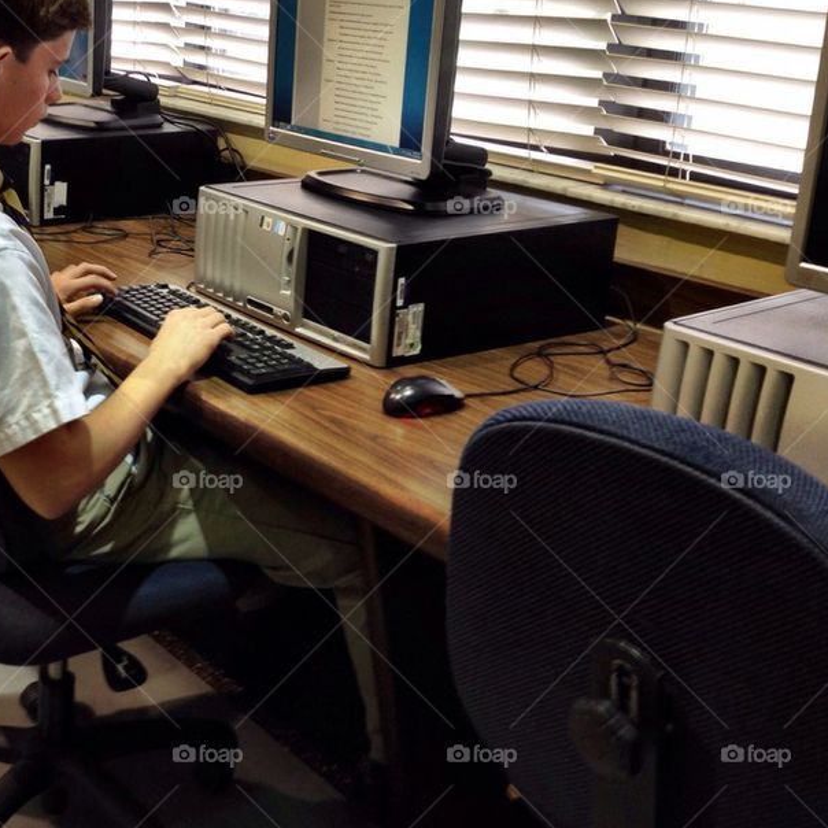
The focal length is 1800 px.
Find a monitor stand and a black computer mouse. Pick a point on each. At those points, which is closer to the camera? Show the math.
Monitor stand: pixel (416, 193), depth ~ 273.0 cm
Black computer mouse: pixel (421, 396), depth ~ 234.9 cm
Compare the depths: 234.9 < 273.0
Answer: black computer mouse
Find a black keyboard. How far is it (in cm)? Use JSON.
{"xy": [235, 352], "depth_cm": 248.7}
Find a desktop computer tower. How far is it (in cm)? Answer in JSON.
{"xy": [405, 269], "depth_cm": 247.2}
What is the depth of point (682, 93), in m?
2.837
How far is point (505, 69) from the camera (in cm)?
311.2
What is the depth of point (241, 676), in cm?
310.7
